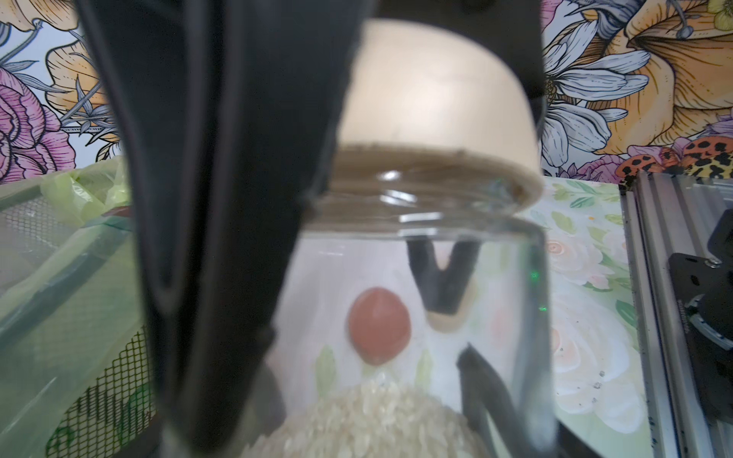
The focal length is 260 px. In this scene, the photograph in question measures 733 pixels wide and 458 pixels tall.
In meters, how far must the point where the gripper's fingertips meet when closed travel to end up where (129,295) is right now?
0.131

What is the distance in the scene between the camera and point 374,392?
0.230 feet

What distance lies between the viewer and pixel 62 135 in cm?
37.8

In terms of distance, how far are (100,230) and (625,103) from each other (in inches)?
27.53

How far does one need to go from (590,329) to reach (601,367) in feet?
0.140

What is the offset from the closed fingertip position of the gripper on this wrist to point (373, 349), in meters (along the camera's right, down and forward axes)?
(0.012, 0.046, 0.112)

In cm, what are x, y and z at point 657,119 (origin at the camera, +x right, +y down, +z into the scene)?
(50.7, -16.2, 43.4)

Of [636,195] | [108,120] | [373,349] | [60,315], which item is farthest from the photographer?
[636,195]

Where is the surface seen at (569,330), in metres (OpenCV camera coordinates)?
(0.253, 0.122, 0.308)

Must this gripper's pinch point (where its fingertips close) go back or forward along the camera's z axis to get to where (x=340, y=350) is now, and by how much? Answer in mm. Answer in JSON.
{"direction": "forward", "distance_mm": 98}

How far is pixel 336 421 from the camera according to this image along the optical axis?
62 mm

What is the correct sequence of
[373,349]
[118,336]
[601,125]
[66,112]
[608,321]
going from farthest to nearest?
[601,125] → [66,112] → [608,321] → [373,349] → [118,336]

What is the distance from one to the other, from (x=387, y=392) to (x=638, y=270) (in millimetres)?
473

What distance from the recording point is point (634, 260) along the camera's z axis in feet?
1.182

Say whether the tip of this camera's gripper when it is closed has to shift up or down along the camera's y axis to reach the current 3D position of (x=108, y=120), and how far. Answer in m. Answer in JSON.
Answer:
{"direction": "up", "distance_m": 0.204}

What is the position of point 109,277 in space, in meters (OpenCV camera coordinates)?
(-0.124, 0.026, 0.128)

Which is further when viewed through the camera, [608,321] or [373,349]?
[608,321]

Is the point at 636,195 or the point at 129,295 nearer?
the point at 129,295

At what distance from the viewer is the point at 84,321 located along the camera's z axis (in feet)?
0.394

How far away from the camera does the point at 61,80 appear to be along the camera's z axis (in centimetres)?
36.7

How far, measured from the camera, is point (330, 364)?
178mm

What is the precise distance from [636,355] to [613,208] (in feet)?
0.830

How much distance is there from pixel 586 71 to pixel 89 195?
70.4 centimetres

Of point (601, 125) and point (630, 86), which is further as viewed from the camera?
point (601, 125)

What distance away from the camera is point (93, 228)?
5.01 inches

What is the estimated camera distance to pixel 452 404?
62 mm

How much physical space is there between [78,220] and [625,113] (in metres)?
0.771
